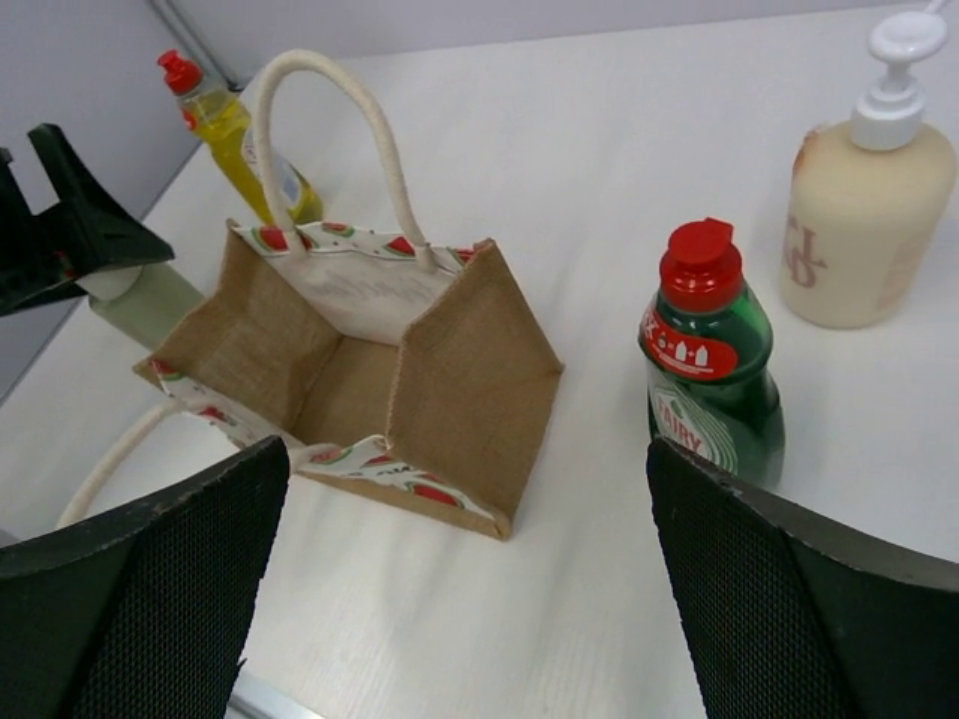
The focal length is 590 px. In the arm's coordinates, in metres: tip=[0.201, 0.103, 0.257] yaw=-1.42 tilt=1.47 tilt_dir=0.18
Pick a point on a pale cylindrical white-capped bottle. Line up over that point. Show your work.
Pale cylindrical white-capped bottle: at (874, 176)
Where the gripper would land: (607, 622)
Offset right in the picture: about 0.177 m
Offset up in the picture: about 0.176 m
Picture right, in the arm's axes = (cos(yaw), sin(yaw)) = (cos(-1.42), sin(-1.42)) = (0.150, -0.989)
Picture up, in the arm's axes = (-sin(yaw), cos(yaw)) = (0.989, 0.150)
Move = offset right * picture right + offset up * picture up = 0.177 * (0.150, -0.989) + 0.176 * (0.989, 0.150) = (0.201, -0.149) m
Target = tip + move = (0.201, 0.103) + (0.201, -0.149) = (0.402, -0.046) m
Distance to move = sqrt(0.201^2 + (-0.149)^2) = 0.250 m
Lined up before moving (within 0.02 m)? 0.250 >= 0.02, so no
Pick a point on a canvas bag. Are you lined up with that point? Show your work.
Canvas bag: at (447, 337)
Where the gripper would land: (607, 622)
Offset right in the picture: about -0.051 m
Offset up in the picture: about 0.124 m
Picture right, in the arm's axes = (cos(yaw), sin(yaw)) = (cos(-1.42), sin(-1.42)) = (0.150, -0.989)
Picture up, in the arm's axes = (-sin(yaw), cos(yaw)) = (0.989, 0.150)
Move = offset right * picture right + offset up * picture up = -0.051 * (0.150, -0.989) + 0.124 * (0.989, 0.150) = (0.115, 0.069) m
Target = tip + move = (0.201, 0.103) + (0.115, 0.069) = (0.316, 0.172) m
Distance to move = sqrt(0.115^2 + 0.069^2) = 0.134 m
Lined up (within 0.02 m)? 0.134 >= 0.02, so no
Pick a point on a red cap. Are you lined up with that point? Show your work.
Red cap: at (700, 268)
Where the gripper would land: (607, 622)
Offset right in the picture: about 0.073 m
Offset up in the picture: about 0.081 m
Picture right, in the arm's axes = (cos(yaw), sin(yaw)) = (cos(-1.42), sin(-1.42)) = (0.150, -0.989)
Picture up, in the arm's axes = (-sin(yaw), cos(yaw)) = (0.989, 0.150)
Move = offset right * picture right + offset up * picture up = 0.073 * (0.150, -0.989) + 0.081 * (0.989, 0.150) = (0.091, -0.060) m
Target = tip + move = (0.201, 0.103) + (0.091, -0.060) = (0.292, 0.043) m
Distance to move = sqrt(0.091^2 + (-0.060)^2) = 0.109 m
Lined up (within 0.02 m)? 0.109 >= 0.02, so no
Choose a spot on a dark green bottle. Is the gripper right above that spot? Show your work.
Dark green bottle: at (705, 330)
Where the gripper would land: (607, 622)
Offset right in the picture: about 0.072 m
Offset up in the picture: about 0.072 m
Picture right, in the arm's axes = (cos(yaw), sin(yaw)) = (cos(-1.42), sin(-1.42)) = (0.150, -0.989)
Picture up, in the arm's axes = (-sin(yaw), cos(yaw)) = (0.989, 0.150)
Move = offset right * picture right + offset up * picture up = 0.072 * (0.150, -0.989) + 0.072 * (0.989, 0.150) = (0.082, -0.060) m
Target = tip + move = (0.201, 0.103) + (0.082, -0.060) = (0.283, 0.043) m
Distance to move = sqrt(0.082^2 + (-0.060)^2) = 0.102 m
Lined up (within 0.02 m)? 0.102 >= 0.02, so no
